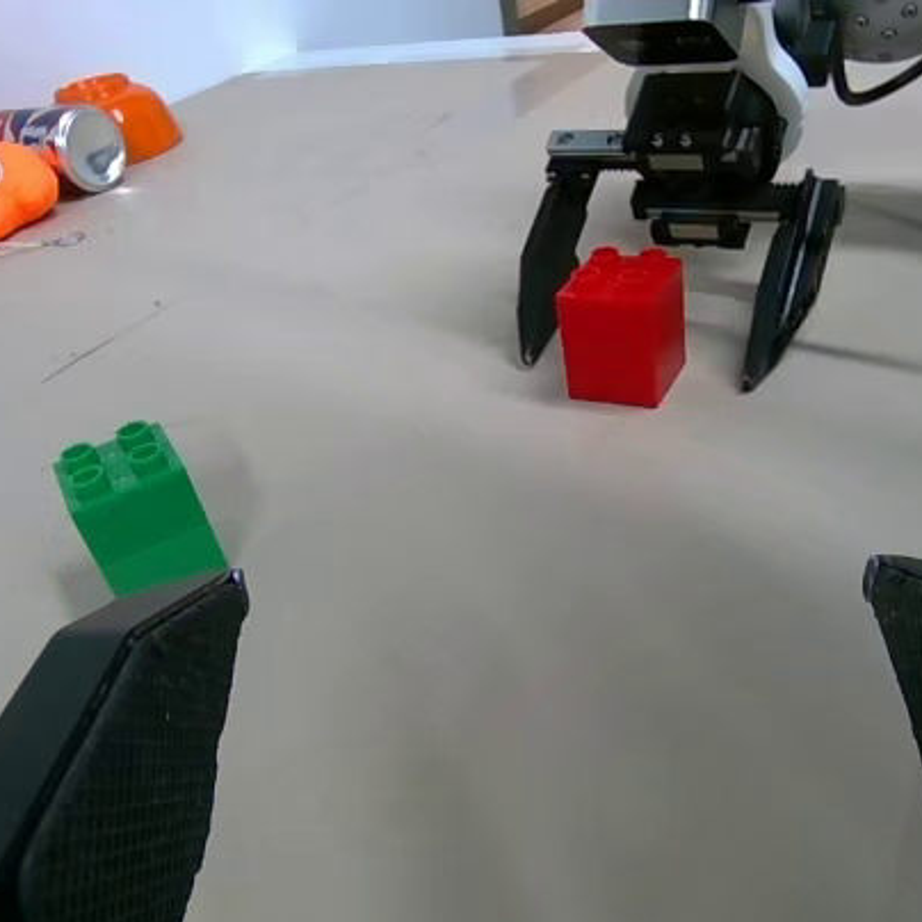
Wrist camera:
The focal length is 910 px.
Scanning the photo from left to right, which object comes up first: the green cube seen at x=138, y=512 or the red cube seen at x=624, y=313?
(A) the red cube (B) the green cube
B
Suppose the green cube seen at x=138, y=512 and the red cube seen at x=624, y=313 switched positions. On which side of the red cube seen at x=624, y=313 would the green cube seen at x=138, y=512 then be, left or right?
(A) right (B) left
A
